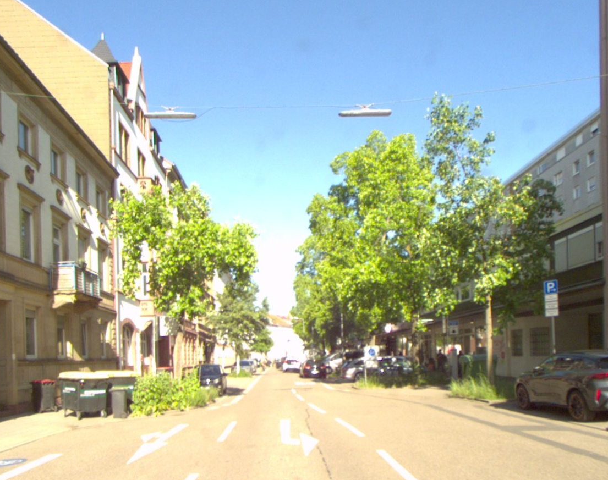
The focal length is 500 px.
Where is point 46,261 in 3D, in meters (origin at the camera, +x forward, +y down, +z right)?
(17.54, 0.77, -9.14)

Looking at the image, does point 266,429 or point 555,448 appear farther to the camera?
point 266,429

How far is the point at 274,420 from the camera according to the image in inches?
501

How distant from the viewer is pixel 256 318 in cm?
3902

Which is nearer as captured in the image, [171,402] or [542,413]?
[542,413]

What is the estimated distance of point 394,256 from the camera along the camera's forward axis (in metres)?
28.1

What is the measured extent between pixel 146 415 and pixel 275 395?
8.51 metres

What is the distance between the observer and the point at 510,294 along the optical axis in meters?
19.3

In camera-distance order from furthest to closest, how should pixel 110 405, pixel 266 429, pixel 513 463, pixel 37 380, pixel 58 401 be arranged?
pixel 58 401, pixel 37 380, pixel 110 405, pixel 266 429, pixel 513 463

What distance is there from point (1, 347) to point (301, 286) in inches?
2000

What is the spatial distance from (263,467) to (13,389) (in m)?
10.8

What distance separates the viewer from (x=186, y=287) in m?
17.5

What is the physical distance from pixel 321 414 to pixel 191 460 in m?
6.59

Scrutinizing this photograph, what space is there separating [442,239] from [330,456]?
12694mm

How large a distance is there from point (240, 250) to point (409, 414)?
7.20 m

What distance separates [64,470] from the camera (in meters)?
7.35

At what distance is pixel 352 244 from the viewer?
126ft

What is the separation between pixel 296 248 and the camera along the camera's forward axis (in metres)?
66.2

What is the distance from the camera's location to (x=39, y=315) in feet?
54.3

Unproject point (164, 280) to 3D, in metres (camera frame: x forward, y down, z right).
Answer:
(17.38, 1.40, -4.92)

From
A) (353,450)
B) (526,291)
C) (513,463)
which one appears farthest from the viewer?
(526,291)

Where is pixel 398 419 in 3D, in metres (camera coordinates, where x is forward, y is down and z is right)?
(12.57, 4.65, 2.45)

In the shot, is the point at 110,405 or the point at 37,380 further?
the point at 37,380
